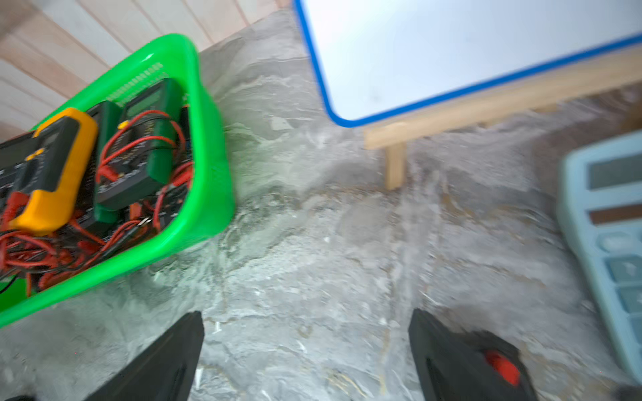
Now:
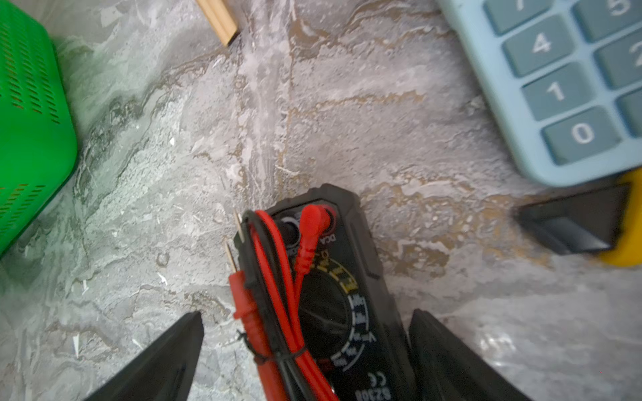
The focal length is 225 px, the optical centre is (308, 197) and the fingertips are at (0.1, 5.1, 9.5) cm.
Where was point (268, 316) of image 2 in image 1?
out of view
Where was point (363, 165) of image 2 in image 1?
[496, 318]
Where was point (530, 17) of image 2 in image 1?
[636, 280]
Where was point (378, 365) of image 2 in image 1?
out of view
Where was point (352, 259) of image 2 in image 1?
out of view
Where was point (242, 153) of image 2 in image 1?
[392, 272]
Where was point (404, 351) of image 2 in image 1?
out of view
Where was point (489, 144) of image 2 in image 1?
[598, 338]
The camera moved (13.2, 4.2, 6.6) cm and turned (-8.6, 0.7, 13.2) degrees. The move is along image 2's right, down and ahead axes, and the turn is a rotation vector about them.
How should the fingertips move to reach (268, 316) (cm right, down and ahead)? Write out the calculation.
Same point in image 1: out of view, so can't triangulate
Depth ≈ 8.6 cm
Right of the camera ≈ -1.5 cm
Down from the camera ≈ 4.2 cm
From the fingertips = (right, down, depth) - fingertips = (-1.5, 4.2, 8.6) - (0.1, 5.1, 9.5) = (-1.6, -0.9, -0.9) cm
Would closing now pinch that exact spot? maybe
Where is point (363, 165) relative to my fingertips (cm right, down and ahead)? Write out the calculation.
Same point in image 1: (496, 318)
Lens distortion: small
Corrected for the turn = (496, 318) rotated by (8.6, -0.7, -13.2) degrees = (499, 235)
Disparity in x = 499 - 363 = 136 px
Pixels from centre = 499 - 308 = 191 px
Depth = (focal length × move right - pixels from centre × move ahead) / disparity = (225 × 13.2 - 191 × 6.6) / 136 = (2970 - 1260.6) / 136 = 1709.4 / 136 = 12.6 cm
Right of the camera = (x - centre x) × depth / focal length = (363 - 308) × 12.6 / 225 = 3.1 cm
Down from the camera = (y - centre y) × depth / focal length = (165 - 197) × 12.6 / 225 = -1.8 cm
From the fingertips = (right, down, depth) - fingertips = (3.1, -1.8, 12.6) - (0.1, 5.1, 9.5) = (3.0, -6.9, 3.1) cm
Would closing now pinch that exact spot? no
